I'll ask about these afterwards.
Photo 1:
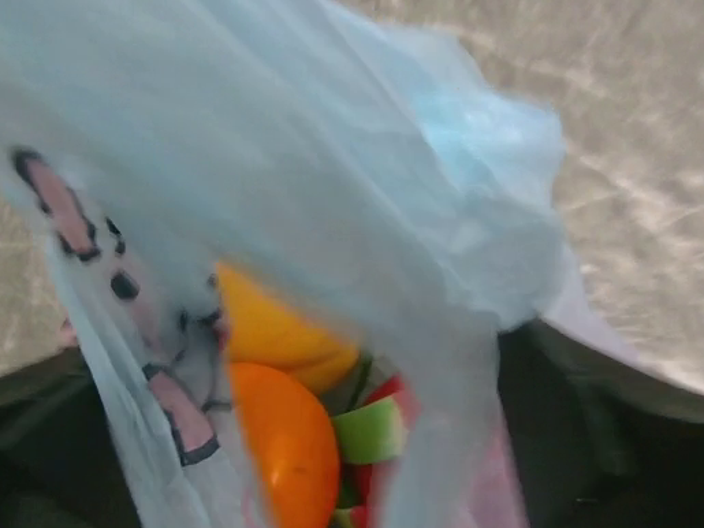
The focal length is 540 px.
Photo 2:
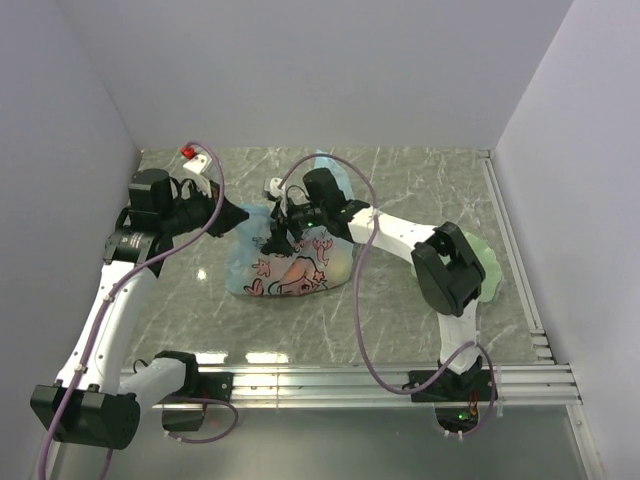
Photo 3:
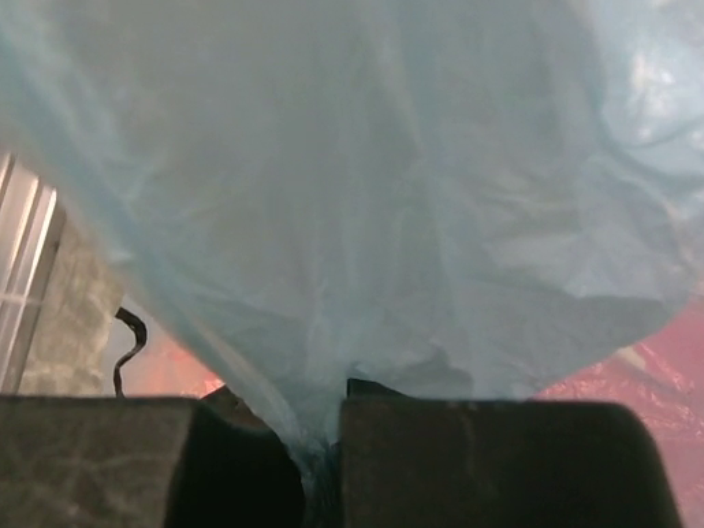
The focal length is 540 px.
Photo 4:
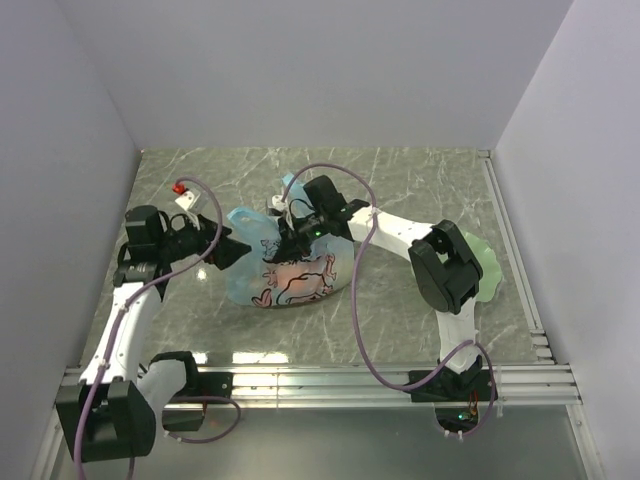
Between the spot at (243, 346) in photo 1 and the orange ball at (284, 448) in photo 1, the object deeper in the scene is the spot at (243, 346) in photo 1.
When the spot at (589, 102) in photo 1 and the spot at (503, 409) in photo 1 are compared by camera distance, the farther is the spot at (589, 102) in photo 1.
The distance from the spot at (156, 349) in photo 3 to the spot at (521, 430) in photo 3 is 11 inches.
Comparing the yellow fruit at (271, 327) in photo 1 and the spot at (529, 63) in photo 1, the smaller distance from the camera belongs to the yellow fruit at (271, 327) in photo 1.
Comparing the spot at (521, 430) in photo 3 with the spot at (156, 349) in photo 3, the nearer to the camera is the spot at (521, 430) in photo 3.
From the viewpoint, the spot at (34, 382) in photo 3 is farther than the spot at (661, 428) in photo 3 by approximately 4 inches.
